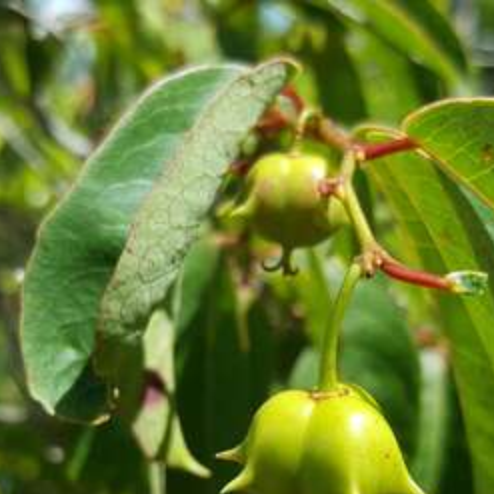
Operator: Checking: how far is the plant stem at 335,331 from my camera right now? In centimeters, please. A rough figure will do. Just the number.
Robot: 16
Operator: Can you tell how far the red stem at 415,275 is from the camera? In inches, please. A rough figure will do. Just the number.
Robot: 6
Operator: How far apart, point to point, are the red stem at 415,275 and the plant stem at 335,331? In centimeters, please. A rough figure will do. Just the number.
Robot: 1
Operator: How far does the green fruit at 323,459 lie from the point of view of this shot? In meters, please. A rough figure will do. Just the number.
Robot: 0.15
